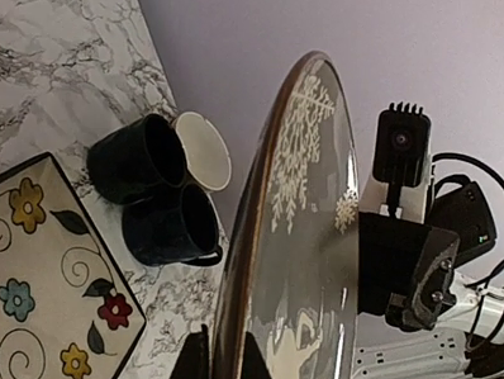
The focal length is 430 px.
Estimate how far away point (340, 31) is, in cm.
70.9
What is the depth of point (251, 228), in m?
0.085
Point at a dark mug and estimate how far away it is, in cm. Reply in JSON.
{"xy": [171, 227], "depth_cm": 46.0}
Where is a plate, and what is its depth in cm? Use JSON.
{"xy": [8, 276], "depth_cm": 30.2}
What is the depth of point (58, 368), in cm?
30.4
